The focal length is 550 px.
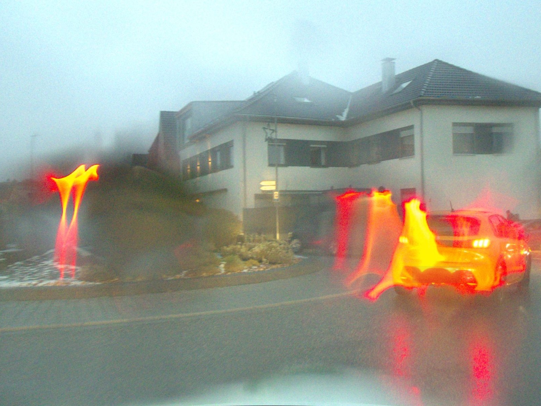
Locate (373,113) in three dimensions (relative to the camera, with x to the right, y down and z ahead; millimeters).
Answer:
(6363, -5268, 33640)

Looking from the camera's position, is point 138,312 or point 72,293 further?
point 72,293

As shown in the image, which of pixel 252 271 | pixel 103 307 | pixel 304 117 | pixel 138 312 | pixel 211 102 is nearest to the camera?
pixel 138 312

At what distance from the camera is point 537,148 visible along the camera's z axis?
31344 mm

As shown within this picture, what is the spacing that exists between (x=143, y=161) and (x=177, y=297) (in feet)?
144

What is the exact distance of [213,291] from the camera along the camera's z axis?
30.7ft

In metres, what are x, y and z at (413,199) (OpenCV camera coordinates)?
(8.13, -0.19, 31.10)

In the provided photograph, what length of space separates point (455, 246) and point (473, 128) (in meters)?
24.3

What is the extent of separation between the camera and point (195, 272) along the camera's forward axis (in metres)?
10.6

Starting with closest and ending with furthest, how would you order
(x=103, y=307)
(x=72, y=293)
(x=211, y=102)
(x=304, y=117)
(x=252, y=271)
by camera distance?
1. (x=103, y=307)
2. (x=72, y=293)
3. (x=252, y=271)
4. (x=304, y=117)
5. (x=211, y=102)

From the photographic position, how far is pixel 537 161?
31.3 m

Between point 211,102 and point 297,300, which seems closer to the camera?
point 297,300

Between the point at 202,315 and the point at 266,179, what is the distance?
24.7m

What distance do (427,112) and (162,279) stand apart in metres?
23.6

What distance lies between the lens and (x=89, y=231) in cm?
1492

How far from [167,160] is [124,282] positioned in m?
43.4

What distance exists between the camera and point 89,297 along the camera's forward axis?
881 cm

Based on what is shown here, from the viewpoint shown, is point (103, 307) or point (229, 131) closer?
point (103, 307)

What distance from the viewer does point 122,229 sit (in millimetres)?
13243

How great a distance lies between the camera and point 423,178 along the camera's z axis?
30195 millimetres

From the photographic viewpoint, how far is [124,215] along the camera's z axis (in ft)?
42.5

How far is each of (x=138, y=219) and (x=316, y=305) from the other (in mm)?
6064

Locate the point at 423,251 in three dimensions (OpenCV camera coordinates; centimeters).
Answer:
(241, 72, 859)
